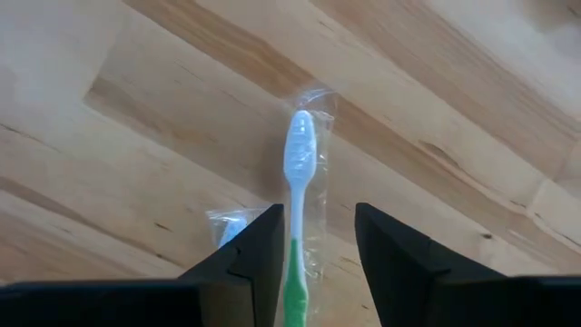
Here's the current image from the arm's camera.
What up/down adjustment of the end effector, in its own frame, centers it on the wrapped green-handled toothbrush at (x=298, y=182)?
Up by 8 millimeters.
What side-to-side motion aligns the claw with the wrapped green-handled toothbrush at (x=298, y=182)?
Left by 10 millimeters.
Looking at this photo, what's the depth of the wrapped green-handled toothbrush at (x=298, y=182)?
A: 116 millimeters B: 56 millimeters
A
